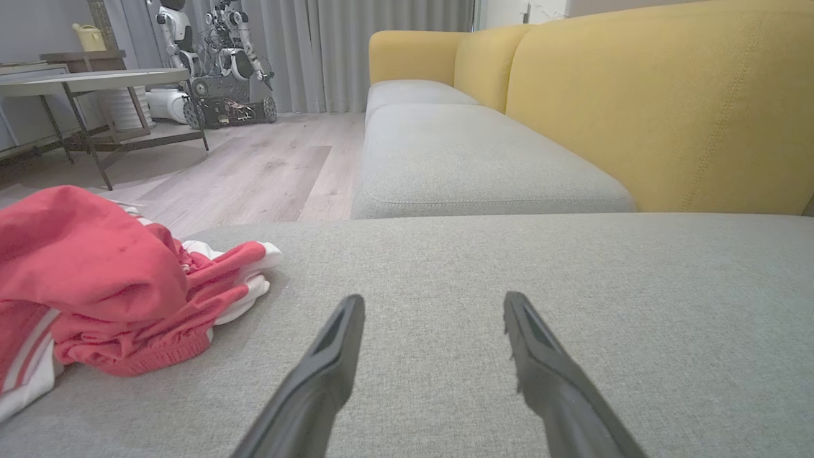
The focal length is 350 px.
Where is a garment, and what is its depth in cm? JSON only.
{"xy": [97, 295], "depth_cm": 18.8}
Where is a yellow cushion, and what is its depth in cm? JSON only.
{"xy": [699, 95], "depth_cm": 59.1}
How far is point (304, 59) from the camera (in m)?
3.241
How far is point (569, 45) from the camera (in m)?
1.007
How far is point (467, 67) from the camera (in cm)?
216.4
